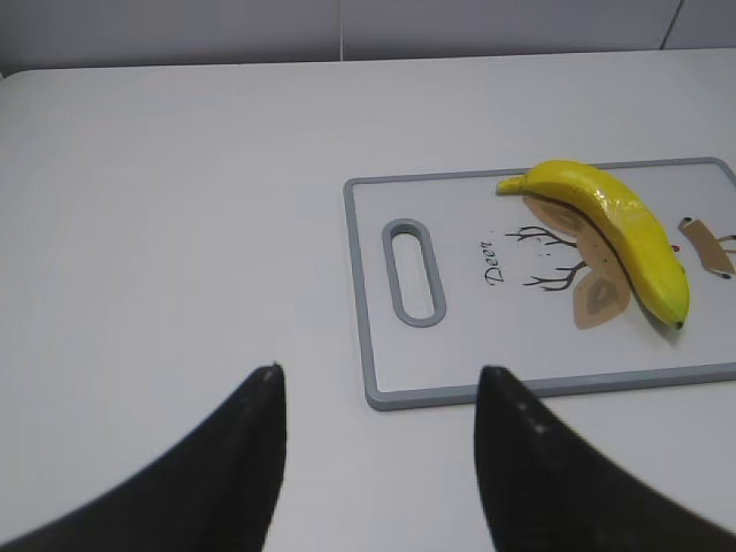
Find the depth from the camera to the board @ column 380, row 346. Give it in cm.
40.9 cm.
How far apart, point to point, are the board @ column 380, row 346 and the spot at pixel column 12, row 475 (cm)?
24.6 cm.
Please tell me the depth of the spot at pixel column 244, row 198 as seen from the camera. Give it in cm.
52.1 cm.
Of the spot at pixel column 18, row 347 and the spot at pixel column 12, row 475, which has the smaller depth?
The spot at pixel column 12, row 475.
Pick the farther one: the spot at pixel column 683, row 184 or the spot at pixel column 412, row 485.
The spot at pixel column 683, row 184.
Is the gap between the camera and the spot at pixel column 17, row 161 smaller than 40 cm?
No.
